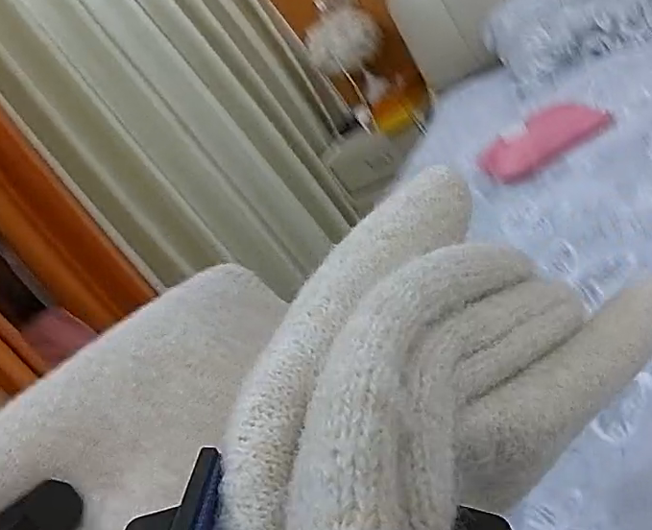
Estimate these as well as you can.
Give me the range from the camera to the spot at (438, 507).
about 8.8 cm

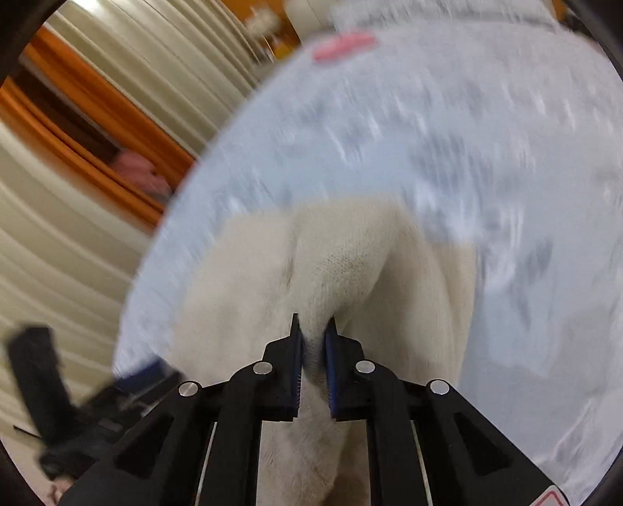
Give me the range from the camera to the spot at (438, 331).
about 13.2 cm

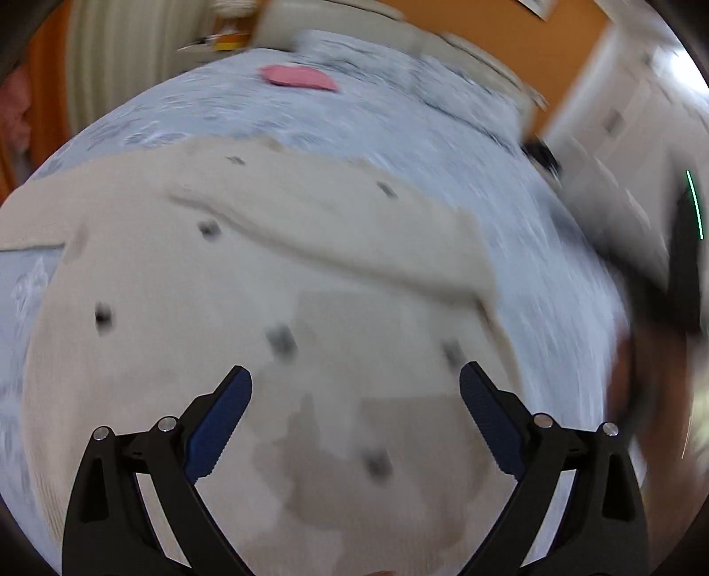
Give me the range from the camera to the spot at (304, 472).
about 15.3 cm

